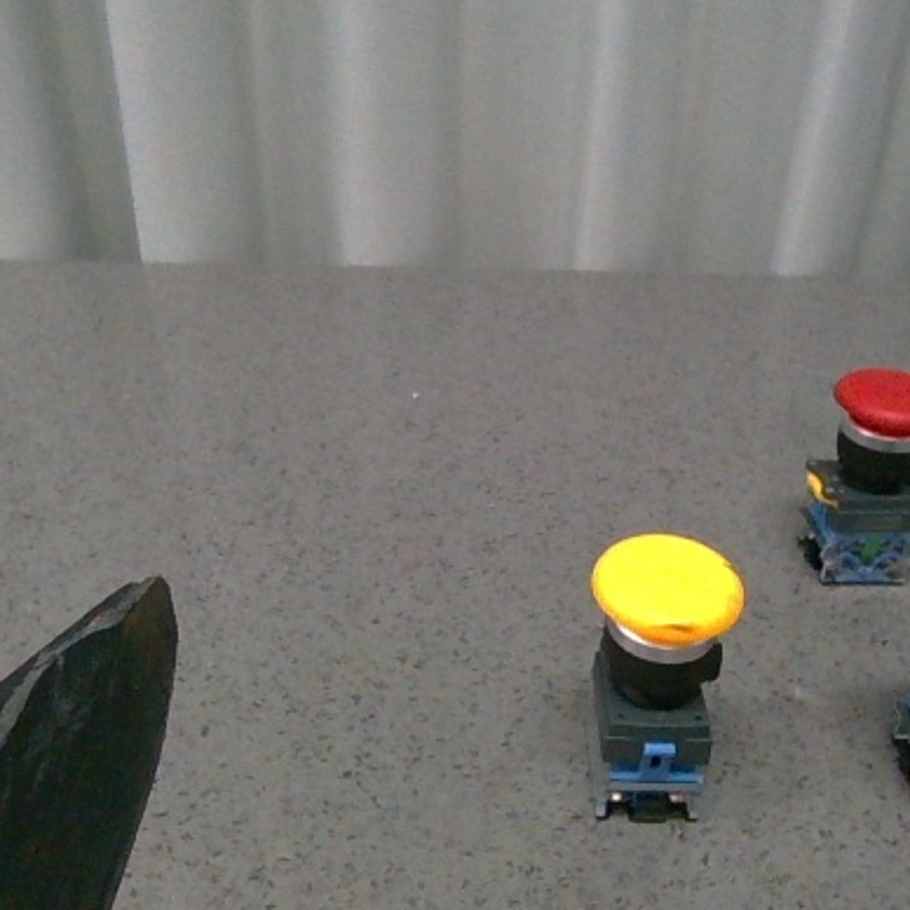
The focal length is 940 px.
Question: Which is more close to camera, the yellow cap at (x=664, y=587) or the red button?
Answer: The yellow cap.

Question: In the real world, how wide is the yellow cap at (x=664, y=587)?
Answer: Approx. 3.8cm.

